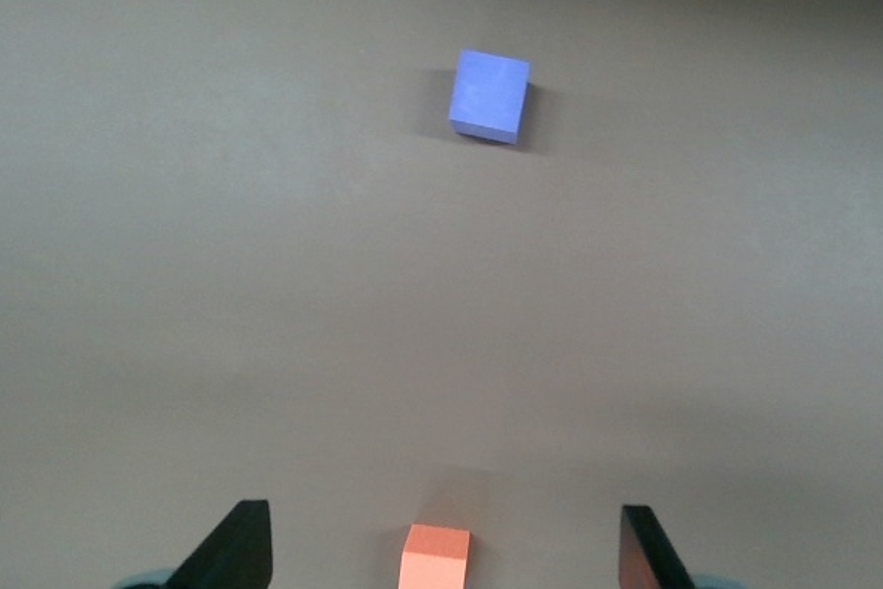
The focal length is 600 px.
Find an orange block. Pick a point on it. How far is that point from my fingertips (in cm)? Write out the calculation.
Where the fingertips would meet: pixel (450, 516), depth ≈ 16.4 cm
Orange block: pixel (436, 571), depth ≈ 55.2 cm
Forward = object depth - fingertip depth = 55.2 - 16.4 = 38.8 cm
Right of the fingertips ≈ -3.9 cm
Down from the fingertips ≈ 19.4 cm
Total distance = sqrt(forward^2 + right^2 + down^2) = sqrt(38.8^2 + (-3.9)^2 + 19.4^2) = 43.6 cm
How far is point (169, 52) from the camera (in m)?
0.56
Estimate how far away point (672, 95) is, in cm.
55.9
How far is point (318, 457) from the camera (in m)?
0.60
